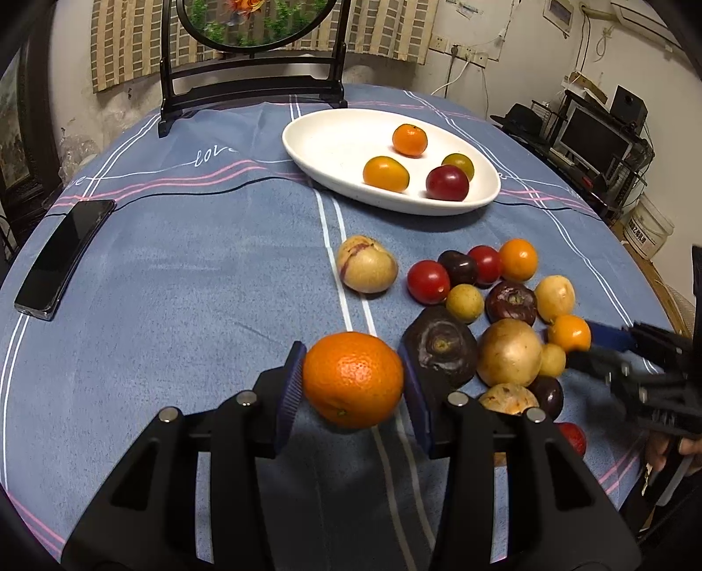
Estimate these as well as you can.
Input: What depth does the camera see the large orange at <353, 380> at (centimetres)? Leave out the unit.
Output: 9.3
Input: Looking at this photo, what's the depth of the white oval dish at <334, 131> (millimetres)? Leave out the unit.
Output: 321
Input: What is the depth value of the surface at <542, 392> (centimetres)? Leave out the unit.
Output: 11.6
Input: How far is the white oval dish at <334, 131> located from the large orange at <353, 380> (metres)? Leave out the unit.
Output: 0.325
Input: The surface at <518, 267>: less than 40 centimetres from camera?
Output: yes
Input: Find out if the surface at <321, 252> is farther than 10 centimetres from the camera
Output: yes
